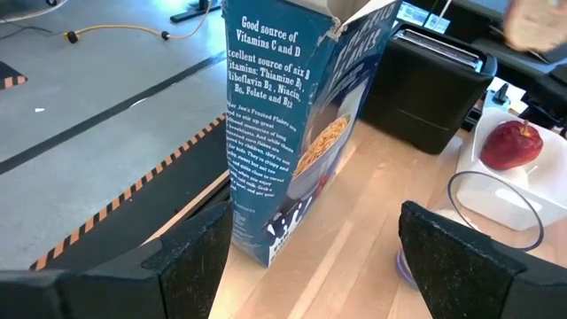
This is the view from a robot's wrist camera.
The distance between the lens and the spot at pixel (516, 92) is 74.1cm.
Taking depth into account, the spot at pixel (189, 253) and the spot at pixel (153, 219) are 129.8cm apart.
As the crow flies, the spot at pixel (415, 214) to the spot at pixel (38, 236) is 143.9cm.
